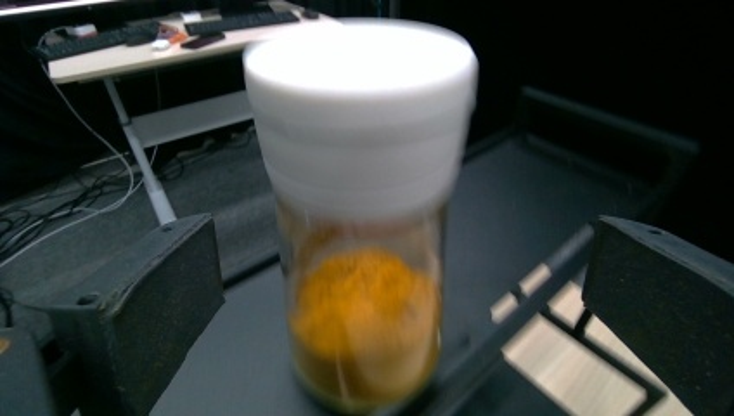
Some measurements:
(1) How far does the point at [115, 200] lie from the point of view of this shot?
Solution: 1.75m
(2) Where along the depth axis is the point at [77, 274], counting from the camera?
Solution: 1.42m
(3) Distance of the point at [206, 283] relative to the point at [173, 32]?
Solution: 1.56m
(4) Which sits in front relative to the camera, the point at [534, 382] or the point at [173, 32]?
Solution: The point at [534, 382]
